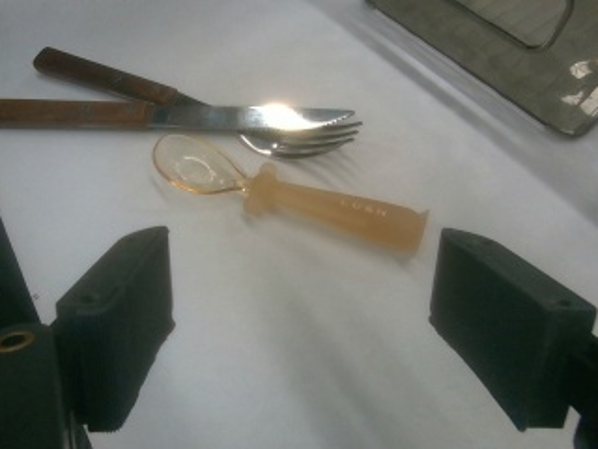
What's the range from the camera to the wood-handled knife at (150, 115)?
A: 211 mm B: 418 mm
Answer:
A: 211 mm
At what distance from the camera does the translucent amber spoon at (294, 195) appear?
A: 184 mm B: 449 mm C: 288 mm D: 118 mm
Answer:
A: 184 mm
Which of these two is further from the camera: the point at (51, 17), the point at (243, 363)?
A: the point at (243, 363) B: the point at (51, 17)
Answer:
B: the point at (51, 17)
